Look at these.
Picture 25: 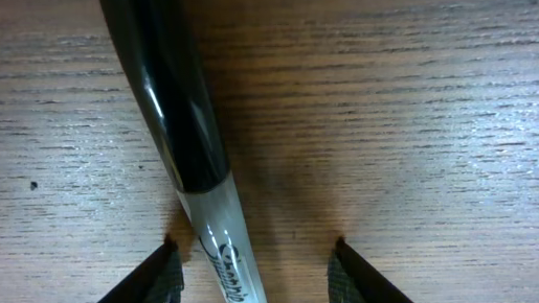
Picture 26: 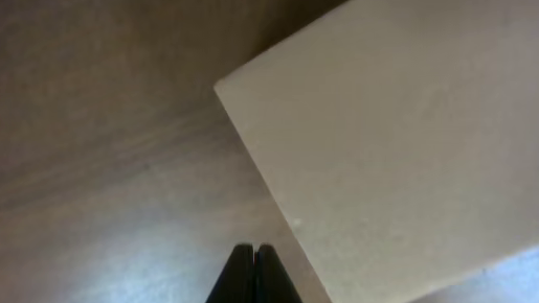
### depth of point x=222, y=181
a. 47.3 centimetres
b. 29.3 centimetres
b

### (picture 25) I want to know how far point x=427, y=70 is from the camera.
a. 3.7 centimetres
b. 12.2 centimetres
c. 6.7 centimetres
c

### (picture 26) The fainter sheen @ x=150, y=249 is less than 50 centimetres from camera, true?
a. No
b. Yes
b

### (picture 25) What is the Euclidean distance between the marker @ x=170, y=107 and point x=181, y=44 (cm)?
1.1 centimetres

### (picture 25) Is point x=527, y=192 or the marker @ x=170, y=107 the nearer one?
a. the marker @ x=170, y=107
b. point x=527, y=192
a

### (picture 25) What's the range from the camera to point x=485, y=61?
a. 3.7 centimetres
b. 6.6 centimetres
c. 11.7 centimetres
b

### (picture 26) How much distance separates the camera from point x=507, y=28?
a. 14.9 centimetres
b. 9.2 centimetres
a

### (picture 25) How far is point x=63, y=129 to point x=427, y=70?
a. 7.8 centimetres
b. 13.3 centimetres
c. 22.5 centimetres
a

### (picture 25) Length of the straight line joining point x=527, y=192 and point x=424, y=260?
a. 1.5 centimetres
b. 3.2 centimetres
b

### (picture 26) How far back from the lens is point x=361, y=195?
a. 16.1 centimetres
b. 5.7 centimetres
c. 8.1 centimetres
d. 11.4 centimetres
a

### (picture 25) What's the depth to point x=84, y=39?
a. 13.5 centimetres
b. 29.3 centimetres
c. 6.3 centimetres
c

